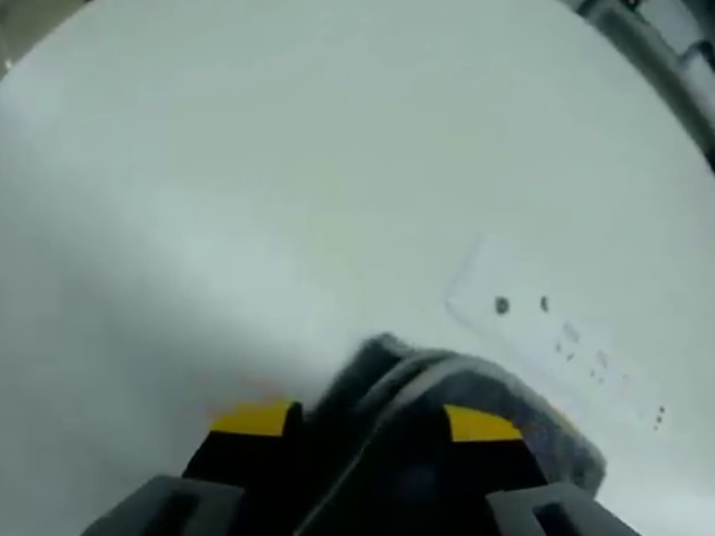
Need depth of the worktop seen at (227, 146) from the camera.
17.1 cm
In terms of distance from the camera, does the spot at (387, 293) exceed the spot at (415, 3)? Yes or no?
no
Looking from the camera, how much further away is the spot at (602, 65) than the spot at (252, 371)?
17.5 cm
